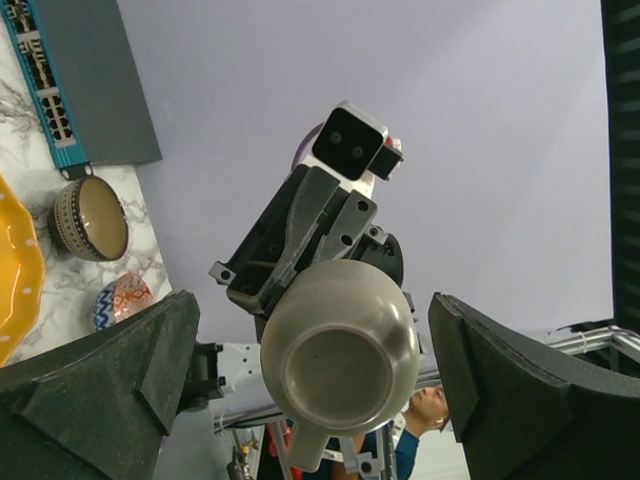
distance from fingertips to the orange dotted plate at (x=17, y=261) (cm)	35.7
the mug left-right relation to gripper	right
